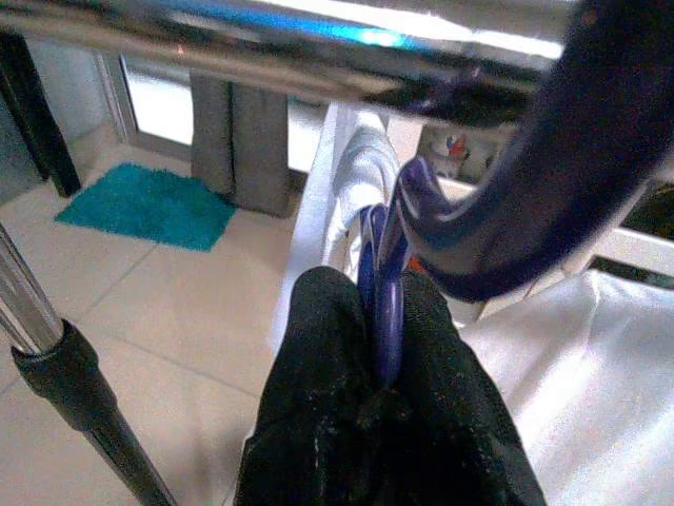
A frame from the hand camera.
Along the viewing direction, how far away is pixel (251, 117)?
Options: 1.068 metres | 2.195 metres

1.068 metres

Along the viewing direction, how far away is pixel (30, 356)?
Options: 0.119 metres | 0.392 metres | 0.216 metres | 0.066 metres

0.216 metres

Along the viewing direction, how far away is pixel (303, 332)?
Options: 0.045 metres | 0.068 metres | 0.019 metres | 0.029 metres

0.068 metres

